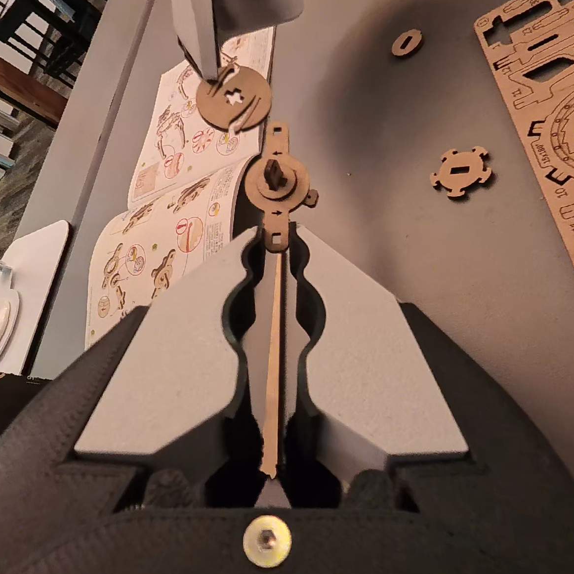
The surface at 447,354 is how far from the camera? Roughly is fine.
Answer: 8 centimeters
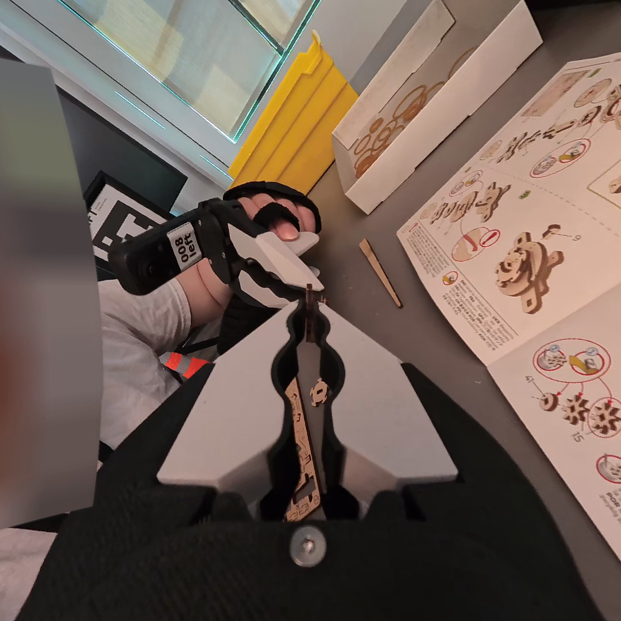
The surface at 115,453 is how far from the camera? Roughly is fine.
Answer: 7 centimeters
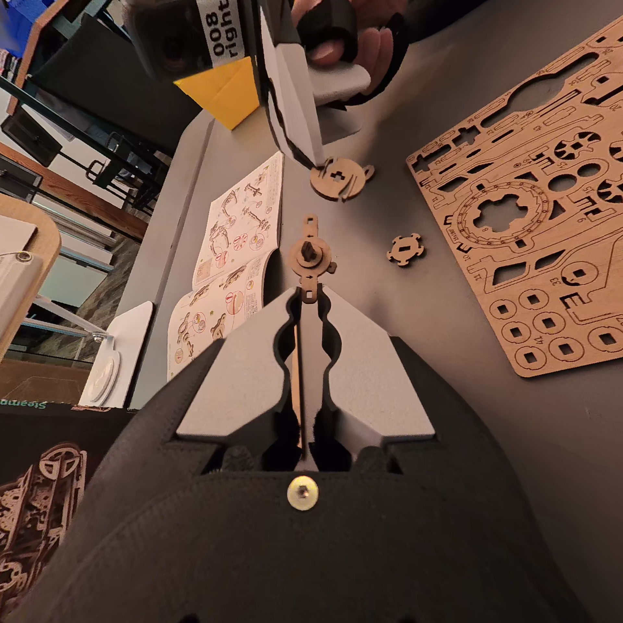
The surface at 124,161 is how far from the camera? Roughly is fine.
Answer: 160 centimeters
